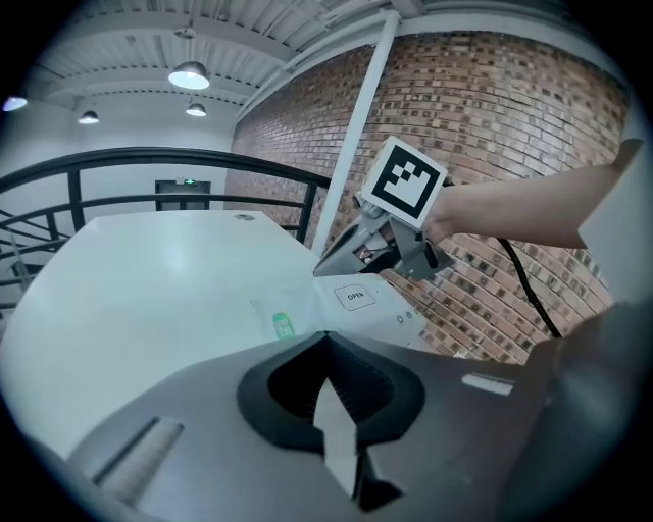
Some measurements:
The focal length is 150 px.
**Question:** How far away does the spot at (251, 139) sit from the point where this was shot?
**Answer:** about 253.3 centimeters

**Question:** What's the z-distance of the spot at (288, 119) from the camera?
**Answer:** about 153.2 centimeters

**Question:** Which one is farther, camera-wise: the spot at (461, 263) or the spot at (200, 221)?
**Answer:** the spot at (461, 263)

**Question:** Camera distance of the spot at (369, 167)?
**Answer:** about 90.7 centimeters

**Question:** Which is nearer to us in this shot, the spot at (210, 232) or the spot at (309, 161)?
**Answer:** the spot at (210, 232)

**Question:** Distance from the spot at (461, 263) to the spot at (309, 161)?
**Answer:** about 144.2 centimeters

